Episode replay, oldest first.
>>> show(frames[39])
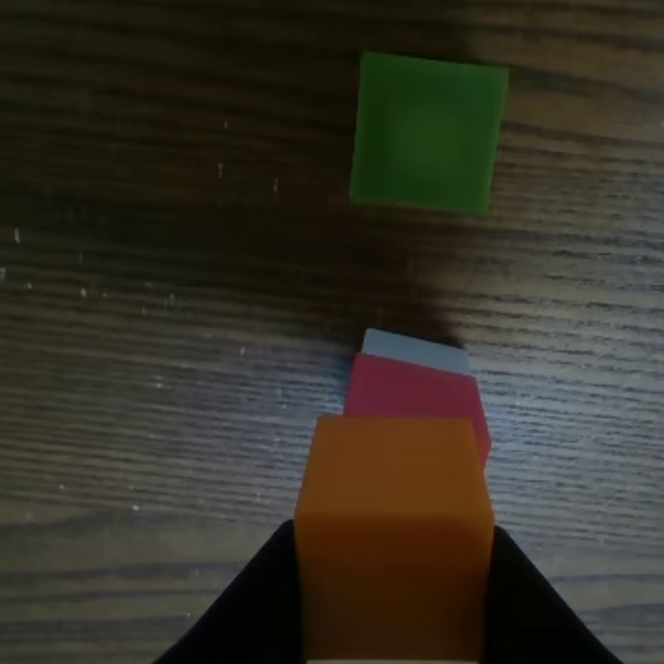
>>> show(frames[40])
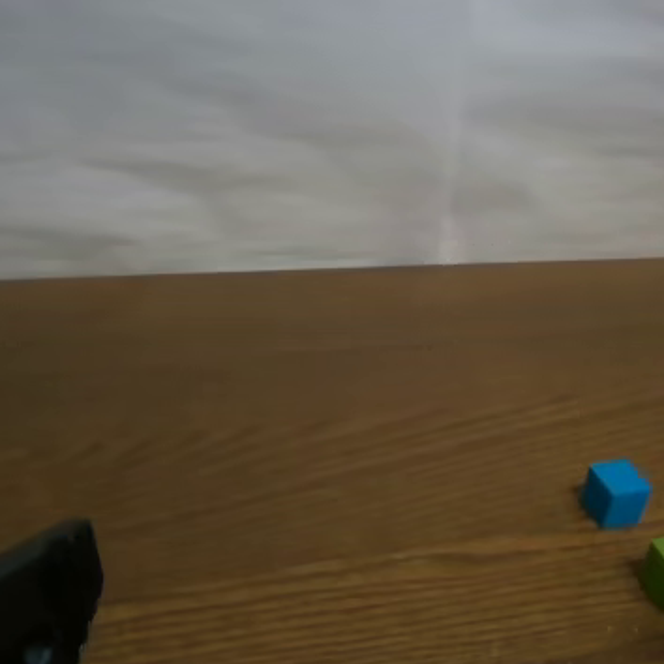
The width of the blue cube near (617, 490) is 3.9cm.
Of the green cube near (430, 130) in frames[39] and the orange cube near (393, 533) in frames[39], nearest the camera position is the orange cube.
